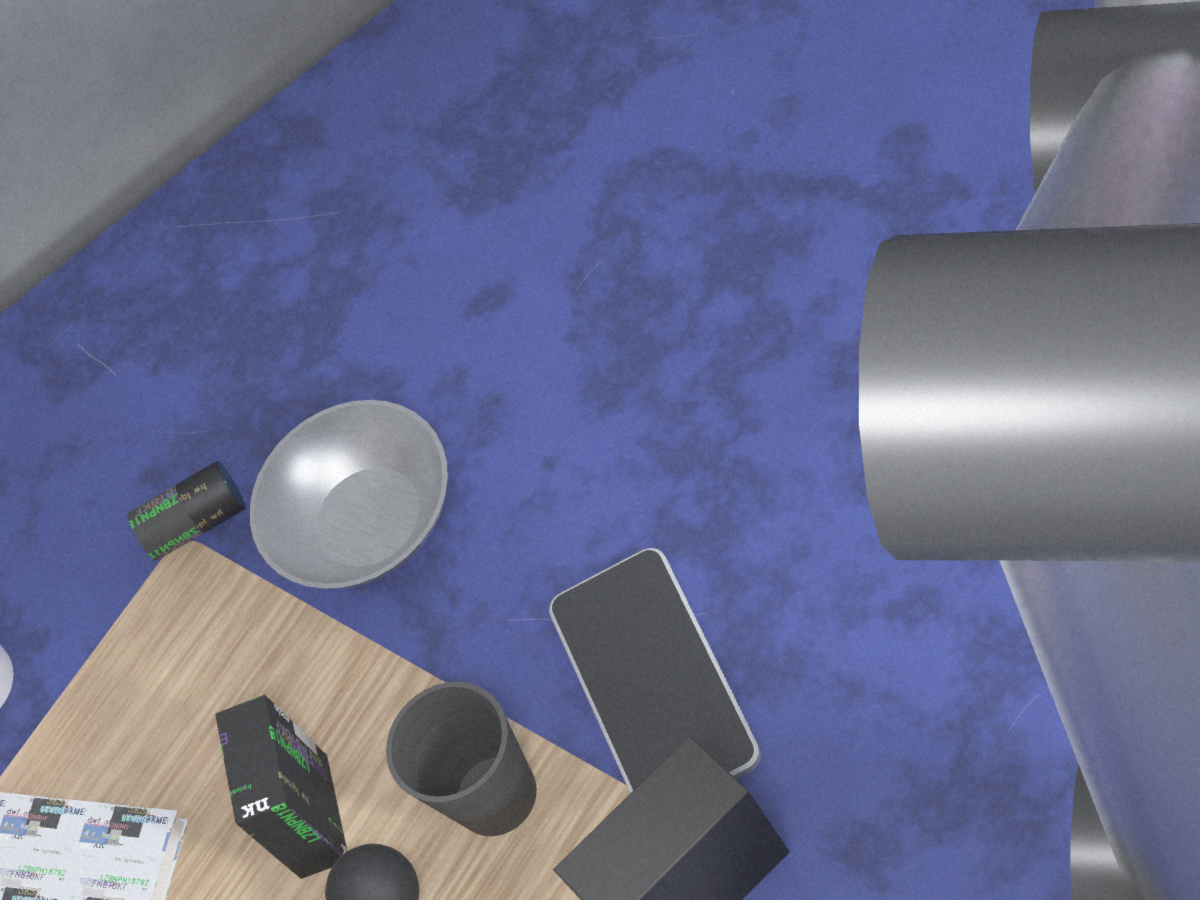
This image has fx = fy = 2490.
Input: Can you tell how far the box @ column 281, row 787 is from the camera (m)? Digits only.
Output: 1.27
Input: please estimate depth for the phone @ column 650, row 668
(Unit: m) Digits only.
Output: 1.33
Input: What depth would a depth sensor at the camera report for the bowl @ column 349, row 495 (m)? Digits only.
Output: 1.45
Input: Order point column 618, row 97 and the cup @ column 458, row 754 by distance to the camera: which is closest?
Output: cup @ column 458, row 754
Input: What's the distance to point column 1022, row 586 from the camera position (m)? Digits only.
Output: 0.75
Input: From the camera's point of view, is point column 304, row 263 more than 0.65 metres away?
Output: yes
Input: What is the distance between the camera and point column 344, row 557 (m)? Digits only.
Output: 1.43
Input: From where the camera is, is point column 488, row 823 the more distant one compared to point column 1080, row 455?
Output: yes
